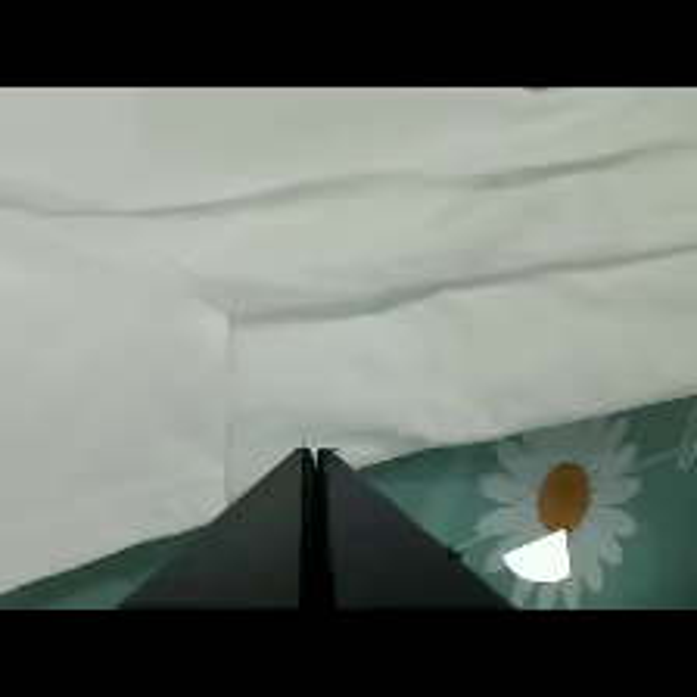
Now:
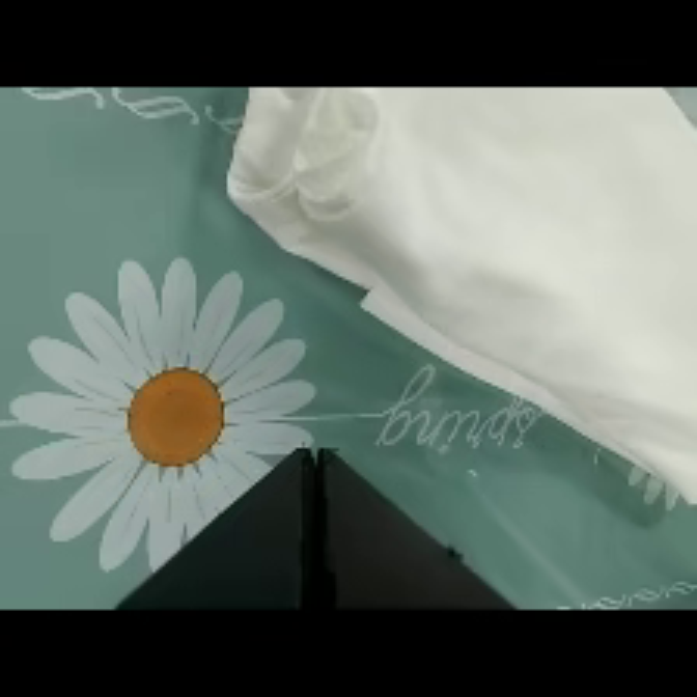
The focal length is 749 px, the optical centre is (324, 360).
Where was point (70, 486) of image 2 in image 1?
out of view
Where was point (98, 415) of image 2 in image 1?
out of view
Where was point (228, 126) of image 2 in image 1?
out of view
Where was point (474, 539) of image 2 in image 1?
out of view
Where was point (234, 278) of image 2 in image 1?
out of view
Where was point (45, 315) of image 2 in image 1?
out of view
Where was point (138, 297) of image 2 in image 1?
out of view
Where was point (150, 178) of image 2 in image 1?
out of view
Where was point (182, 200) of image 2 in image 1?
out of view
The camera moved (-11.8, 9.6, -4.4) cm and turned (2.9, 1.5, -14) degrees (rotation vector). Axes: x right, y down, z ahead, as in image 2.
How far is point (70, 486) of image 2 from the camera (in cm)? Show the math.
Match in image 1: out of view, so can't triangulate
Estimated depth: about 26.9 cm
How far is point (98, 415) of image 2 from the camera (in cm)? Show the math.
Match in image 1: out of view, so can't triangulate
Estimated depth: about 27.2 cm
